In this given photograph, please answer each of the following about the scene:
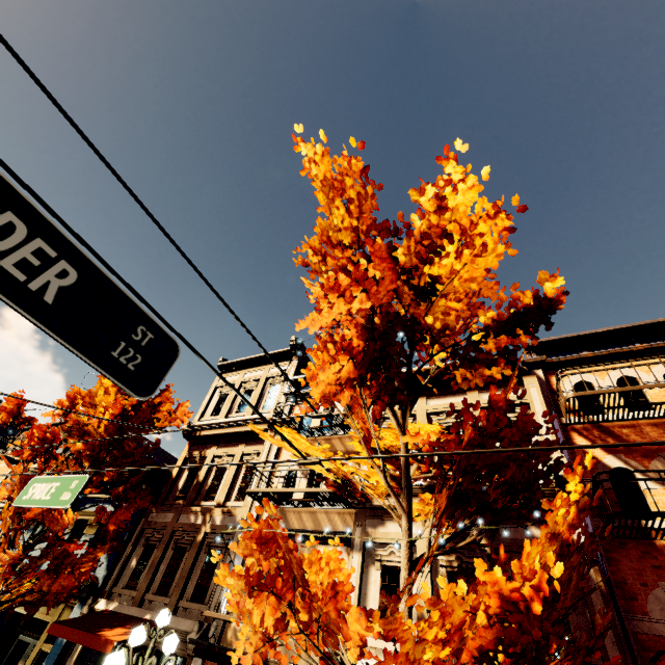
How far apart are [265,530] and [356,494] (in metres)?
2.60

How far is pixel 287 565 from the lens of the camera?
4391mm

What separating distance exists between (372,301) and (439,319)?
52.6 inches

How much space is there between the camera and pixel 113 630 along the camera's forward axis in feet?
29.7

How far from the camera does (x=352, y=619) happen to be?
5352mm

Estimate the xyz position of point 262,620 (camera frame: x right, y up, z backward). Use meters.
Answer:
(-0.84, -3.47, -4.00)

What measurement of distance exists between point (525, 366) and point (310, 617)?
30.2 ft

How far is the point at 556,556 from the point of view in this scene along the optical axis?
3.64 m

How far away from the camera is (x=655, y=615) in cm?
599

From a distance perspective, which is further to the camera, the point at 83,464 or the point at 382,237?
the point at 83,464

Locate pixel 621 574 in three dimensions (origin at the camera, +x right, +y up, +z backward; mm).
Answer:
(5688, -4748, -6535)

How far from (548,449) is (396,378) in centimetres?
378

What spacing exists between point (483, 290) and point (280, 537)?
4798 millimetres

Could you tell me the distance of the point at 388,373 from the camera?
20.7ft

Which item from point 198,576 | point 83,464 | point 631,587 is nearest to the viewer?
point 631,587

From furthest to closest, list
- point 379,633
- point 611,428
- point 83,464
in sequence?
point 83,464
point 611,428
point 379,633

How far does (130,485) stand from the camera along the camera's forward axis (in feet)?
39.4

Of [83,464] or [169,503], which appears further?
[169,503]

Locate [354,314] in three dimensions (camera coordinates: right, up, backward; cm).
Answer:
(36, 29, -532)

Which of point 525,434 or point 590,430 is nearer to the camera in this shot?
point 525,434

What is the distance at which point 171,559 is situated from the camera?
11.5 metres

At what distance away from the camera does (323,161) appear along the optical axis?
5539 millimetres

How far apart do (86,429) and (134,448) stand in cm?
170
